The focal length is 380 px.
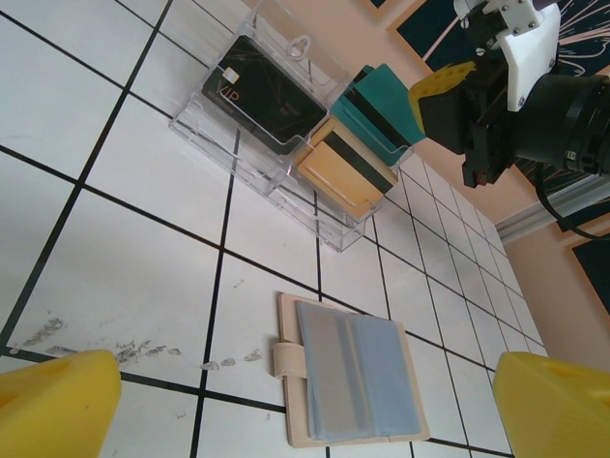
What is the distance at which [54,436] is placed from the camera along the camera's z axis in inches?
2.81

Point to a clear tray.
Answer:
[202,121]

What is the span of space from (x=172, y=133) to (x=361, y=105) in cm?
17.4

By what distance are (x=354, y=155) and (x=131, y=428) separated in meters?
0.268

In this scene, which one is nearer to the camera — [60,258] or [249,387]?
[60,258]

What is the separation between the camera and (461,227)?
708 millimetres

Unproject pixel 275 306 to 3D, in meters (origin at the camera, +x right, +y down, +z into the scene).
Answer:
(-0.022, 0.058, 0.286)

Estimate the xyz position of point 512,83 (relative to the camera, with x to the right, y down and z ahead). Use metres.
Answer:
(0.131, -0.091, 0.240)

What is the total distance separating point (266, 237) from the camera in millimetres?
316

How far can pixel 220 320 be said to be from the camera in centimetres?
24.6

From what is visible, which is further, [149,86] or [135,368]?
[149,86]

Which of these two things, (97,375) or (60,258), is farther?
(60,258)

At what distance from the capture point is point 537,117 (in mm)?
250

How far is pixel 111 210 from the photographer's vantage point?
22.9cm

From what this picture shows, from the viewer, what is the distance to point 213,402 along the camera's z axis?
216mm

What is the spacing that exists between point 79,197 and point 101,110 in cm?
7.5

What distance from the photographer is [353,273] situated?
380 mm

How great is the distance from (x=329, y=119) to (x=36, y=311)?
0.253m
